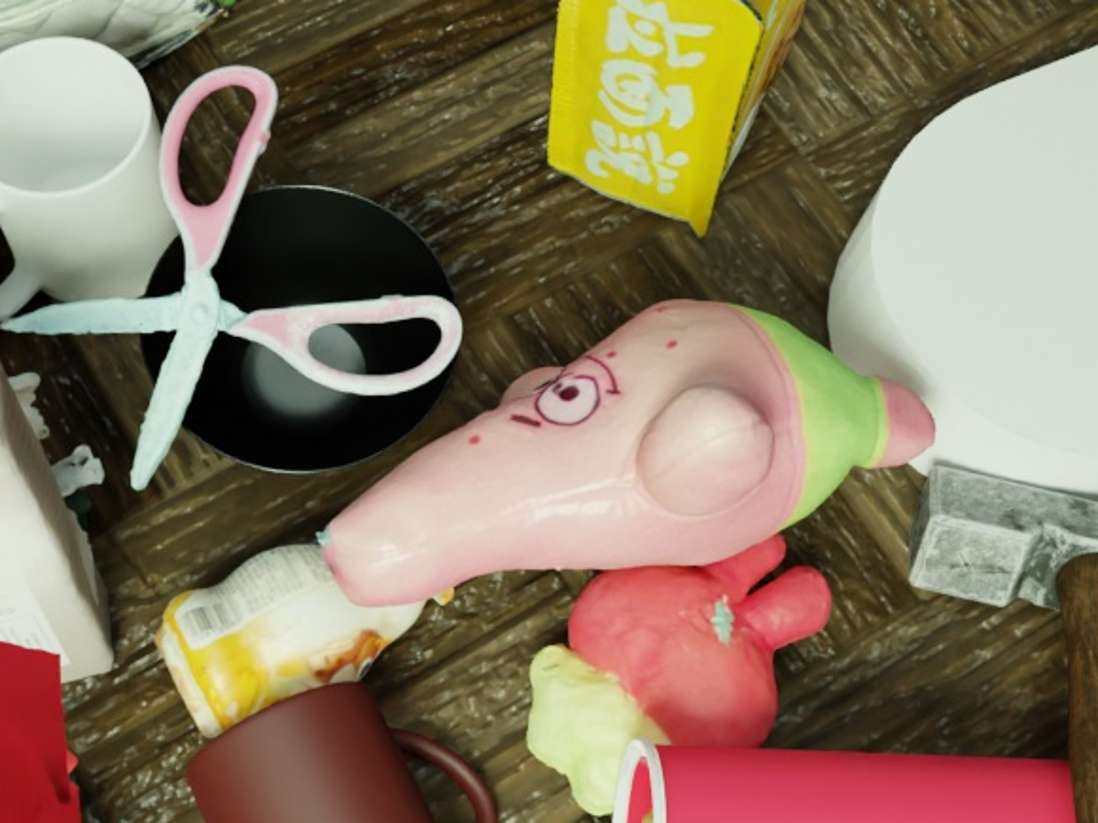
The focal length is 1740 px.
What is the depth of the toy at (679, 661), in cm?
67.3
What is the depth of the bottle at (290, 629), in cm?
66.0
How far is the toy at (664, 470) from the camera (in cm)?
64.9
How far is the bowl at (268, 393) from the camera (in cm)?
70.7
